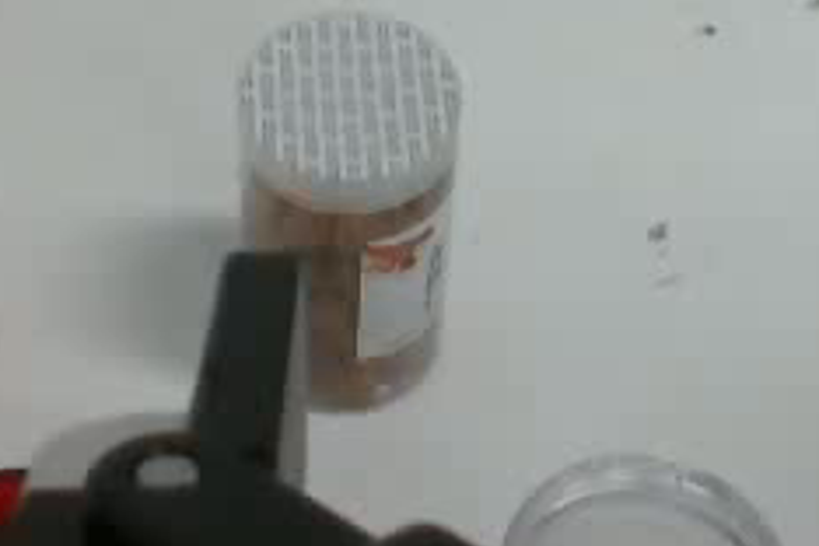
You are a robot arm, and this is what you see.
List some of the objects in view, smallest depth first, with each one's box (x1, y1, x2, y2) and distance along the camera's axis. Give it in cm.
- clear plastic jar: [238, 10, 462, 410]; 59.1 cm
- clear plastic lid: [238, 10, 462, 214]; 59.3 cm

